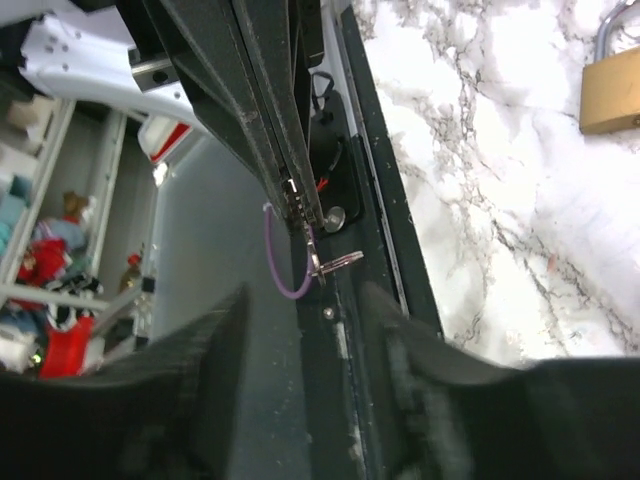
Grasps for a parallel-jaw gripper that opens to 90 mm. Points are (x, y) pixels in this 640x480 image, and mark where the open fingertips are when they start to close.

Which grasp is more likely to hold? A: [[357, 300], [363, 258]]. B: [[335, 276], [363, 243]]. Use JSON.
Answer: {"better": "B", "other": "misses"}

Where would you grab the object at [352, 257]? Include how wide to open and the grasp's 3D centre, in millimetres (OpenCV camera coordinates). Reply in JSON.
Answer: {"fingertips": [[339, 282], [359, 244]], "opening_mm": 43, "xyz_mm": [26, 22, 390]}

